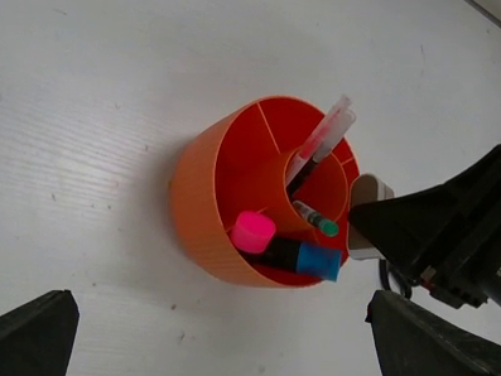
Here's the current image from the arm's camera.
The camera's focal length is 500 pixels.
Along the line the hand is pointing, how far ahead of the fingertips does the pink-capped marker lie?
124 millimetres
Which way must you shift to be aligned with the pink-capped marker: left or right?
right
